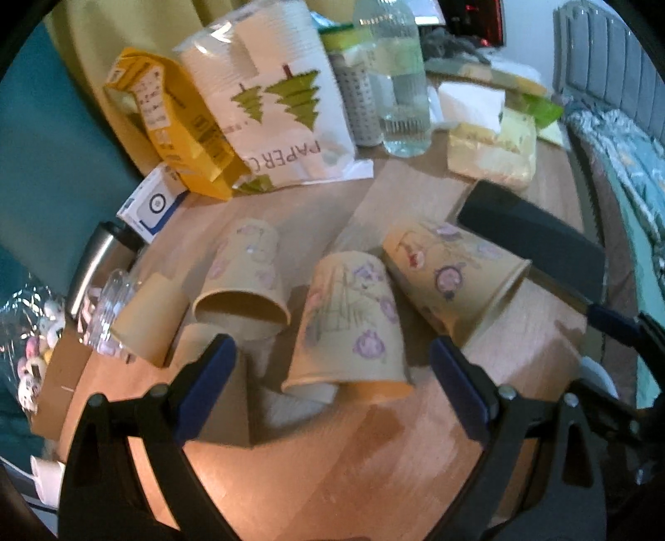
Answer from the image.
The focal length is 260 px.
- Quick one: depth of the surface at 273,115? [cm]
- The surface at 273,115 sits 21.5 centimeters from the camera.
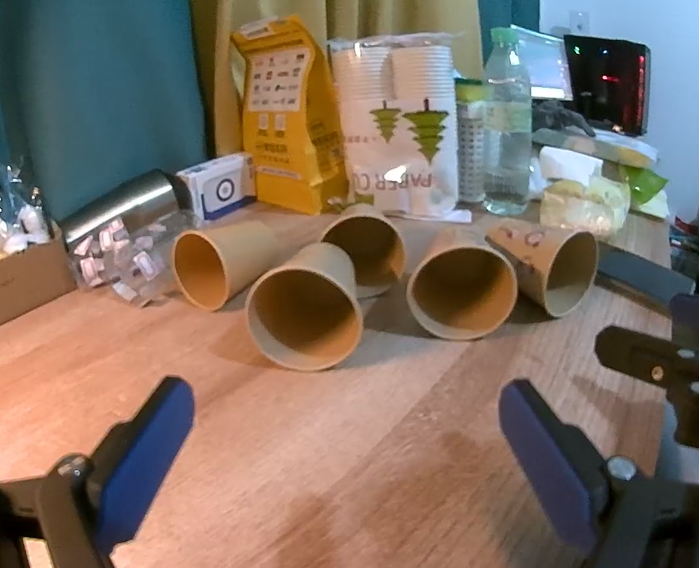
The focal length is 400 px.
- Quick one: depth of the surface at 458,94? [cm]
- The surface at 458,94 sits 44.0 centimeters from the camera.
